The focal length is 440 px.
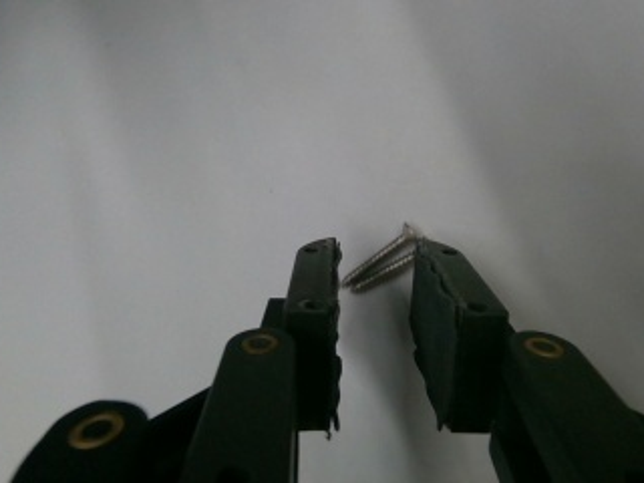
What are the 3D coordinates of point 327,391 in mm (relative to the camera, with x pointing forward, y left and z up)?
(70, -1, -24)

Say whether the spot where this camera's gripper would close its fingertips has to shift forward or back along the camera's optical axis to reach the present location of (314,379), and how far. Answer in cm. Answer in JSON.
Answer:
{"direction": "back", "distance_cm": 4.2}

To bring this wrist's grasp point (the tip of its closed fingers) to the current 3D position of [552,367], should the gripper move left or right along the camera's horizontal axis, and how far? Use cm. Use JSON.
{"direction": "right", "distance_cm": 2.2}

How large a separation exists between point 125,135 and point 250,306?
0.246ft

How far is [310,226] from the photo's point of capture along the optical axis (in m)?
0.13

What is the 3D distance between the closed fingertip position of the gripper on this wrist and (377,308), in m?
0.01

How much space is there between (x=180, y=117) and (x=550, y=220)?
4.67 inches

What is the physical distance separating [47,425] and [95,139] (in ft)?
0.30

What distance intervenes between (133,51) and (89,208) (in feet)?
0.19

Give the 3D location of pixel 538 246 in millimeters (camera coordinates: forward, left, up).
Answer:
(115, -58, -1)

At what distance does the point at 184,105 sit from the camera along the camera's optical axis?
148mm

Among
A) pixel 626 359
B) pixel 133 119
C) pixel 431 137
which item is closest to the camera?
pixel 626 359

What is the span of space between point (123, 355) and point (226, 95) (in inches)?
3.47

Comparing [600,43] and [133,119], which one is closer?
[600,43]

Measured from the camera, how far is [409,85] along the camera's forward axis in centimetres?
13.2

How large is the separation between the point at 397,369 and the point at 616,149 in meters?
0.08

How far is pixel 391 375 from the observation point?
0.382ft

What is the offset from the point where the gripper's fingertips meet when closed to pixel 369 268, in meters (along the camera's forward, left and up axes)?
(0.011, -0.002, -0.001)

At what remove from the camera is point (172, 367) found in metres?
0.13

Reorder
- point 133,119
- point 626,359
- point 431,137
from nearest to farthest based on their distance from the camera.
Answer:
point 626,359, point 431,137, point 133,119

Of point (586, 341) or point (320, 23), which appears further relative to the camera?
point (320, 23)

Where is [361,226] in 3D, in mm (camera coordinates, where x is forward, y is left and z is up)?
(126, -11, 4)

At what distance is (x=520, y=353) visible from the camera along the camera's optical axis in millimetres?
65

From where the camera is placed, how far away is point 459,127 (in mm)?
126

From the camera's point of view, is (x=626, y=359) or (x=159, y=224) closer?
(x=626, y=359)

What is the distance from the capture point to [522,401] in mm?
61

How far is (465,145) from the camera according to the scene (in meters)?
0.12
